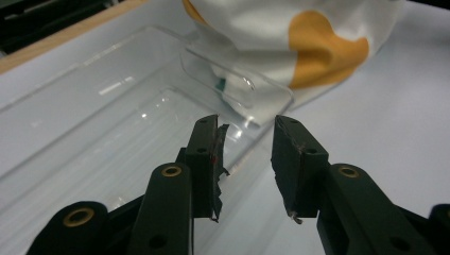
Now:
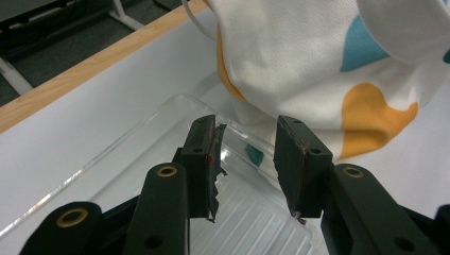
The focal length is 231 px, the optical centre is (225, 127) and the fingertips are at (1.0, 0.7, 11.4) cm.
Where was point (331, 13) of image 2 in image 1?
out of view
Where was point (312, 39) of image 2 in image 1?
out of view
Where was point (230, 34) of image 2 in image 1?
out of view
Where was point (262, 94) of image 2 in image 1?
[215, 7]
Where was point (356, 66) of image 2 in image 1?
out of view
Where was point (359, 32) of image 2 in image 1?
out of view
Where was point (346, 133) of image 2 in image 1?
[298, 58]
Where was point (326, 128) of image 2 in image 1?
[276, 47]
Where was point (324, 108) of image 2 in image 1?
[272, 27]
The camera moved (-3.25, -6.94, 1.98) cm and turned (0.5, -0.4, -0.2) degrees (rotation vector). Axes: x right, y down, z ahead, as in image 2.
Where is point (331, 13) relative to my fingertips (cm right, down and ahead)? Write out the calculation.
In image 1: out of view, so can't triangulate
Depth ≈ 13.4 cm
Right of the camera = (x − centre x) × depth ÷ focal length = (331 − 225) × 13.4 ÷ 231 = 6.1 cm
Down from the camera = (y − centre y) × depth ÷ focal length = (13 − 127) × 13.4 ÷ 231 = -6.6 cm
From the fingertips = (right, down, depth) − fingertips = (6.1, -6.6, 13.4) − (1.0, 0.7, 11.4) = (5.1, -7.3, 2.0) cm
Between the fingers? no
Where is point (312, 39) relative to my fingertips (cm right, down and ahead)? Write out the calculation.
In image 1: out of view, so can't triangulate
Depth ≈ 14.0 cm
Right of the camera = (x − centre x) × depth ÷ focal length = (312 − 225) × 14.0 ÷ 231 = 5.3 cm
Down from the camera = (y − centre y) × depth ÷ focal length = (39 − 127) × 14.0 ÷ 231 = -5.3 cm
From the fingertips = (right, down, depth) − fingertips = (5.3, -5.3, 14.0) − (1.0, 0.7, 11.4) = (4.3, -6.0, 2.6) cm
Between the fingers? no
